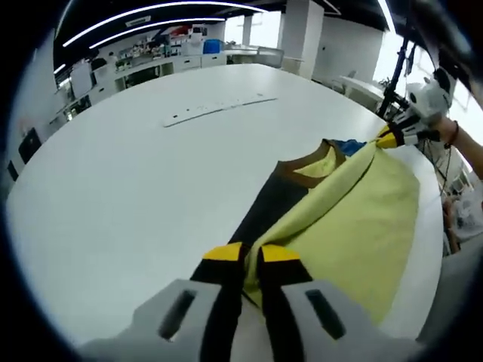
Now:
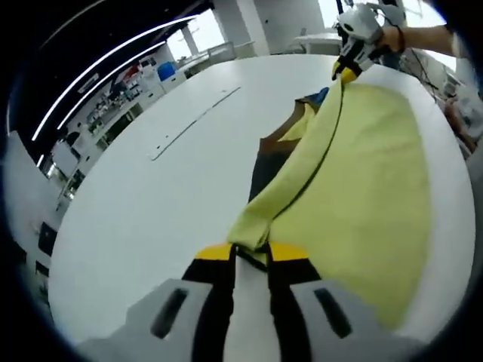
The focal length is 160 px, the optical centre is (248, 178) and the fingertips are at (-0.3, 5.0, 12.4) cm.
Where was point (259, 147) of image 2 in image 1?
[275, 168]
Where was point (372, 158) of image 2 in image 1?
[371, 224]
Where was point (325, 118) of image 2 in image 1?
[350, 171]
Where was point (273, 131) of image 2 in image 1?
[292, 159]
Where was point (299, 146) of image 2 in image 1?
[319, 187]
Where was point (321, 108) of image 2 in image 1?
[349, 160]
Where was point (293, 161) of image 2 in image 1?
[310, 198]
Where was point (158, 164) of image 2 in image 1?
[170, 133]
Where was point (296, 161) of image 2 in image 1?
[312, 200]
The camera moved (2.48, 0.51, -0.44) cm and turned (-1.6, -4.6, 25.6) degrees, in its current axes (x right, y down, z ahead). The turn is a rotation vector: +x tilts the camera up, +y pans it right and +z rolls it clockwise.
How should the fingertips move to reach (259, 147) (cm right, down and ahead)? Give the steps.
In image 1: (275, 168)
Lens distortion: small
Without the rotation = (275, 168) rotated by (1.6, 4.6, -25.6) degrees = (280, 150)
Parallax in x = 280 - 259 = 21 px
Pixels from centre = 280 - 248 = 32 px
Depth = (focal length · move right - pixels from centre · move ahead) / parallax = (160 · 2.48 - 32 · (-0.44)) / 21 = (396.8 - (-14.08)) / 21 = 410.88 / 21 = 19.6 cm
Right of the camera = (x - centre x) · depth / focal length = (259 - 248) · 19.6 / 160 = 1.3 cm
Down from the camera = (y - centre y) · depth / focal length = (147 - 178) · 19.6 / 160 = -3.8 cm
From the fingertips = (right, down, depth) - fingertips = (1.3, -3.8, 19.6) - (-0.3, 5.0, 12.4) = (1.6, -8.8, 7.2) cm
If I closed now, would that point be between the fingertips? no
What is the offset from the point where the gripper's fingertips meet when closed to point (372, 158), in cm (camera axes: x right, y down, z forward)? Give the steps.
In image 1: (371, 224)
Lens distortion: too large to triangulate
Estimated depth ≈ 14.0 cm
Right of the camera ≈ 14.0 cm
Down from the camera ≈ -2.2 cm
From the fingertips = (right, down, depth) - fingertips = (14.0, -2.2, 14.0) - (-0.3, 5.0, 12.4) = (14.3, -7.2, 1.6) cm
If I closed now, would that point be between the fingertips? no
